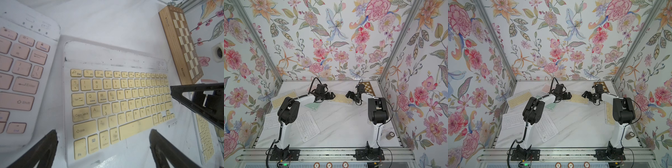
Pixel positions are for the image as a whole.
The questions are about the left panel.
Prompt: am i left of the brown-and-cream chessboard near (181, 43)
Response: Yes

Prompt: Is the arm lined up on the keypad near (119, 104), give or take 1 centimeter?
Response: No

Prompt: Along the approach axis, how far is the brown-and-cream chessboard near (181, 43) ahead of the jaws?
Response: Still 24.4 centimeters.

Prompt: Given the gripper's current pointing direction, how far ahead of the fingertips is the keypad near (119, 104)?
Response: 5.4 centimeters forward.

